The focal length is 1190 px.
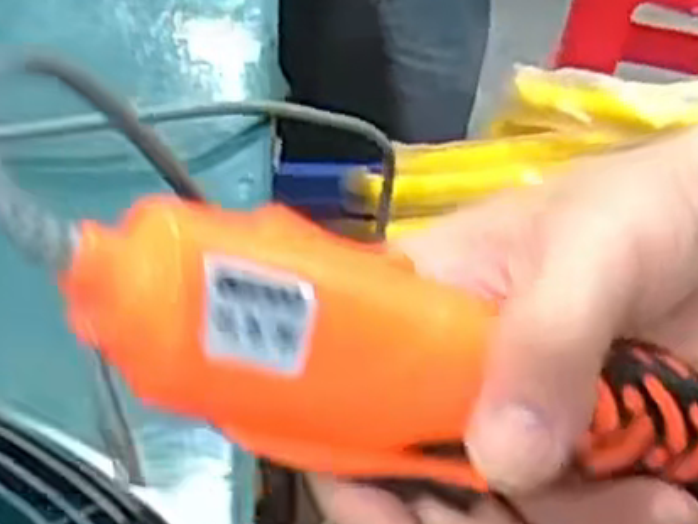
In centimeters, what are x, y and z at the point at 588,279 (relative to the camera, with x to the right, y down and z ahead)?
(5.5, 0.4, 26.9)

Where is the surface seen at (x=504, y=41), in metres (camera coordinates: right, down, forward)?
(0.279, -0.395, 2.117)

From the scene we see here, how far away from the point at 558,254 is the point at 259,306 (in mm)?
72

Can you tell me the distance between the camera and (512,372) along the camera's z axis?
0.846 feet

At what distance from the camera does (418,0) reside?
47.76 inches

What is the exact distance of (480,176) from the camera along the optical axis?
0.847m

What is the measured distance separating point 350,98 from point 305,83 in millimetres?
64

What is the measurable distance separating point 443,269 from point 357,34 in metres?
0.946

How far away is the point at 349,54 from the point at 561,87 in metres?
0.468

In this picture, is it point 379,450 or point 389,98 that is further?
point 389,98

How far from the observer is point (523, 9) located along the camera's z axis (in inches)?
84.40

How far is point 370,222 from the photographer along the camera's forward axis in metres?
0.898

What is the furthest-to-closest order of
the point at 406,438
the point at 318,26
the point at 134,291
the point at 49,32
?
the point at 318,26, the point at 49,32, the point at 406,438, the point at 134,291

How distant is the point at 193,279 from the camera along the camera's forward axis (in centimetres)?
24.6

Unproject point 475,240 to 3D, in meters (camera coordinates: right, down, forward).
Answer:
(0.033, -0.005, 0.306)

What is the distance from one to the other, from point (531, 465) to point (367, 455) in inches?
1.55

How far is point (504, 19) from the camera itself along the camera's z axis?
2.112m

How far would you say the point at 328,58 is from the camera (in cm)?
122.6

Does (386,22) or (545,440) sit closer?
(545,440)

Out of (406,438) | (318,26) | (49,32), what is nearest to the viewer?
(406,438)

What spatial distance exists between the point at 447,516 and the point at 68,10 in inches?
15.58

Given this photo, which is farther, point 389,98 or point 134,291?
point 389,98

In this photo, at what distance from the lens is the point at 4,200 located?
0.791 ft
